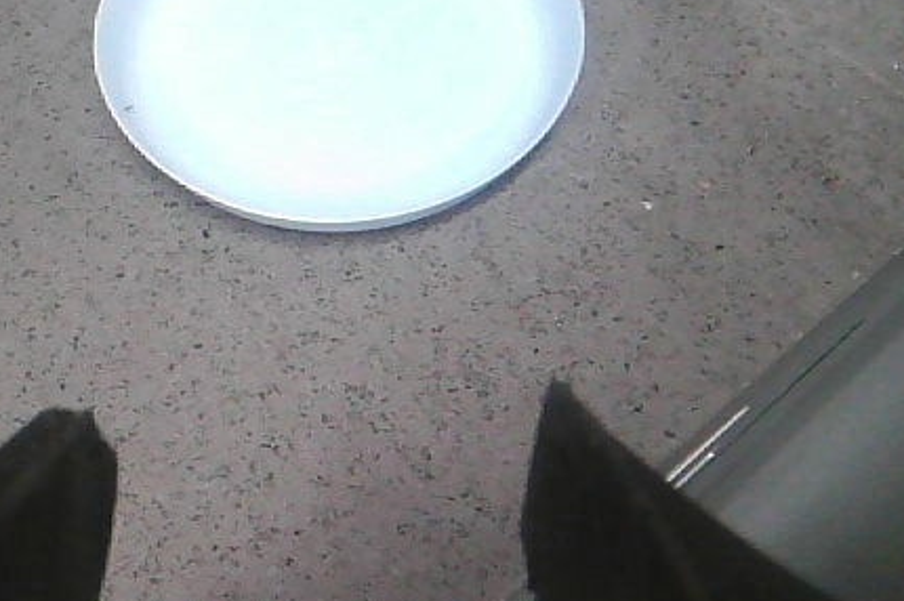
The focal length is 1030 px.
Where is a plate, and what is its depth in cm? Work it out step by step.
Location: (339, 40)
Endpoints: (93, 44), (583, 44)
Apparent size = 583 - 93 = 490 px
True size: about 18.3 cm
Distance = focal length * true size / apparent size = 1030 * 18.3 / 490 = 38.5 cm
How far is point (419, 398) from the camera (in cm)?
32.8
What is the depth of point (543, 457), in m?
0.120
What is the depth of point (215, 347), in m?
0.340
